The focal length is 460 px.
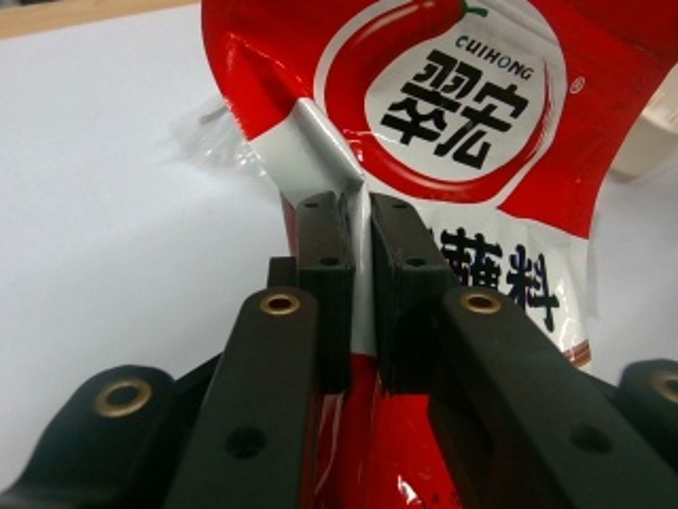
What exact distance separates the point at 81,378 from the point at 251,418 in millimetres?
190

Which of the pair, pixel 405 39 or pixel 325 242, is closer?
pixel 325 242

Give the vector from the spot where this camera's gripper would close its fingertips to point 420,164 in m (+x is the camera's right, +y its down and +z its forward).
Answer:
(0.022, -0.021, 0.024)

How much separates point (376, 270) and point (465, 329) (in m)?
0.029

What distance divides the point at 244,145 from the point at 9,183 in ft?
0.458

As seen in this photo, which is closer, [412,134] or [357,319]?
[357,319]

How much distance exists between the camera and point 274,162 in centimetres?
10.7

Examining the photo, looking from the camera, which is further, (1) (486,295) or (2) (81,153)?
(2) (81,153)

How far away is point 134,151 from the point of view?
291 millimetres

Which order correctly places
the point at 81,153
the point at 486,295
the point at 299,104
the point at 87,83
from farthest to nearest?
the point at 87,83
the point at 81,153
the point at 299,104
the point at 486,295

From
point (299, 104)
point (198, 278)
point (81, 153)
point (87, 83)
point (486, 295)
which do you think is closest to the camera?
point (486, 295)

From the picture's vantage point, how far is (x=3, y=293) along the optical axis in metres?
0.220

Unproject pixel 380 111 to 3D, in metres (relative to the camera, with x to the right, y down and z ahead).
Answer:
(0.011, -0.038, 0.124)

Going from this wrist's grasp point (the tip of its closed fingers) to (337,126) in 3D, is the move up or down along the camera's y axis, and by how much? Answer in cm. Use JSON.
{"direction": "up", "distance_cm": 2.9}

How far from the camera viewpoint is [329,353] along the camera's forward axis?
0.271 ft

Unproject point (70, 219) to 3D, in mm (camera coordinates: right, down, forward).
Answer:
(-151, -20, 253)

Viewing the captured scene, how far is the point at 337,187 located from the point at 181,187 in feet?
0.655

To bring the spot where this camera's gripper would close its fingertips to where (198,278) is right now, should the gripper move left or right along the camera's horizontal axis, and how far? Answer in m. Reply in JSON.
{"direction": "left", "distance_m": 0.078}

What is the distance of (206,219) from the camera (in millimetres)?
271

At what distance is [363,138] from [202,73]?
10.99 inches

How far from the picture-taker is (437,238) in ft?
0.422

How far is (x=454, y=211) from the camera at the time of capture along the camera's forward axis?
13.6 centimetres

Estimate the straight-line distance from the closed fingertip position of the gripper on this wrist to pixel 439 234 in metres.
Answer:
0.035

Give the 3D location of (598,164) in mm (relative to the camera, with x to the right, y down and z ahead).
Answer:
(89, -31, 160)

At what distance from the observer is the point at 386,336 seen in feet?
0.284

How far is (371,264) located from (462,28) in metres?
0.069

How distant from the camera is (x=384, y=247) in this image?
9.0 centimetres
